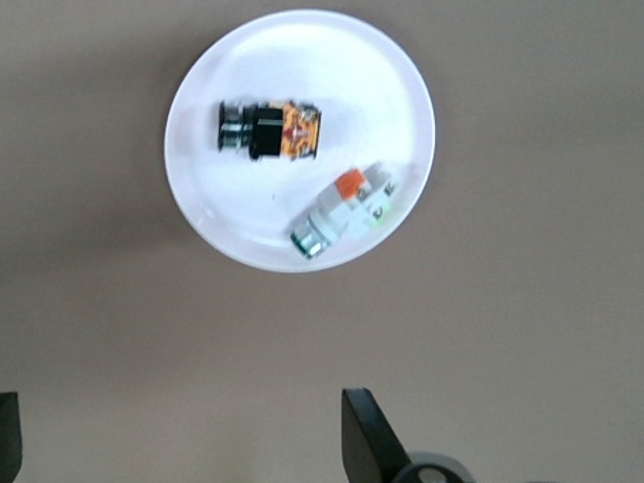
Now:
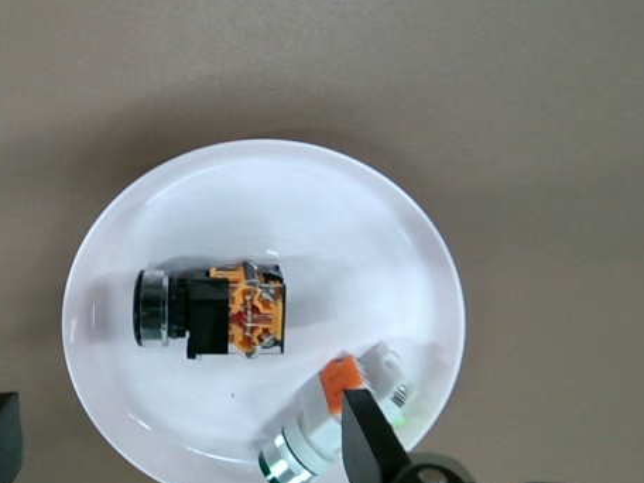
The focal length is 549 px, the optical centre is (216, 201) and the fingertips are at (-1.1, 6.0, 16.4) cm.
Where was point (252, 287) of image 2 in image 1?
[298, 112]
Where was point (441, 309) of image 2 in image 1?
[420, 141]
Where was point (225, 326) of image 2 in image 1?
[279, 139]
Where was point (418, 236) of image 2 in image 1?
[411, 88]
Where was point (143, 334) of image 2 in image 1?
[224, 142]
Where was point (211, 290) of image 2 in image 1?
[270, 117]
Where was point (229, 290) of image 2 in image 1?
[283, 115]
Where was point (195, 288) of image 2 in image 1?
[260, 115]
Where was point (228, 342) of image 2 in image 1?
[280, 149]
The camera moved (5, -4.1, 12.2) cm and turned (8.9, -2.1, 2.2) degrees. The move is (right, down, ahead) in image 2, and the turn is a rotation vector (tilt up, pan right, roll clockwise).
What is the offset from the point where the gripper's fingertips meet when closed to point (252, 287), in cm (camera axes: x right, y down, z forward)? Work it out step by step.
In image 1: (298, 112)
Lens distortion: small
With the camera's turn undone = (298, 112) rotated by (-8.9, 2.1, -2.2) degrees = (316, 194)
Parallax in y = 194 − 287 = -93 px
Pixels from centre = 194 − 201 = -7 px
Depth = (focal length × move down − pixels from centre × move ahead) ÷ parallax = (549 × (-4.1) − (-7) × 12.2) ÷ (-93) = (-2250.9 − (-85.4)) ÷ (-93) = -2165.5 ÷ (-93) = 23.3 cm
Right of the camera = (x − centre x) × depth ÷ focal length = (252 − 216) × 23.3 ÷ 549 = 1.5 cm
Down from the camera = (y − centre y) × depth ÷ focal length = (287 − 201) × 23.3 ÷ 549 = 3.6 cm
Offset = (right, down, depth) − fingertips = (1.5, 3.6, 23.3) − (-1.1, 6.0, 16.4) = (2.6, -2.4, 6.9) cm
If I closed now, would that point be between the fingertips? no
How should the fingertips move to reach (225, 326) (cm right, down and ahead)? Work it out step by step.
In image 1: (279, 139)
Lens distortion: small
With the camera's turn undone = (279, 139) rotated by (-8.9, 2.1, -2.2) degrees = (298, 222)
Parallax in y = 222 − 326 = -104 px
Pixels from centre = 222 − 201 = 21 px
Depth = (focal length × move down − pixels from centre × move ahead) ÷ parallax = (549 × (-4.1) − 21 × 12.2) ÷ (-104) = (-2250.9 − 256.2) ÷ (-104) = -2507.1 ÷ (-104) = 24.1 cm
Right of the camera = (x − centre x) × depth ÷ focal length = (225 − 216) × 24.1 ÷ 549 = 0.4 cm
Down from the camera = (y − centre y) × depth ÷ focal length = (326 − 201) × 24.1 ÷ 549 = 5.5 cm
Offset = (right, down, depth) − fingertips = (0.4, 5.5, 24.1) − (-1.1, 6.0, 16.4) = (1.5, -0.5, 7.7) cm
If I closed now, would that point be between the fingertips? no
